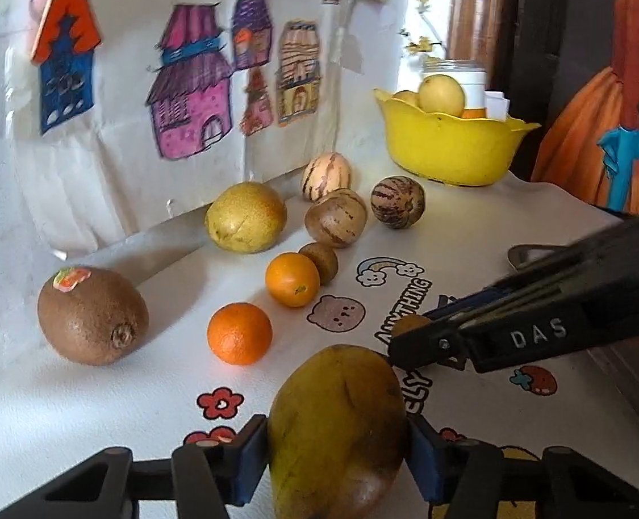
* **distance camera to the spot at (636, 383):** 197 mm
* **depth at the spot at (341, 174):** 403 mm
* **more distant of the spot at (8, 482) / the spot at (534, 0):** The spot at (534, 0)
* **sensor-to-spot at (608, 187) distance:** 844 mm
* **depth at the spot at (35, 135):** 177 mm
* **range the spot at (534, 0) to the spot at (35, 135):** 866 mm
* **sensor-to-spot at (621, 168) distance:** 818 mm
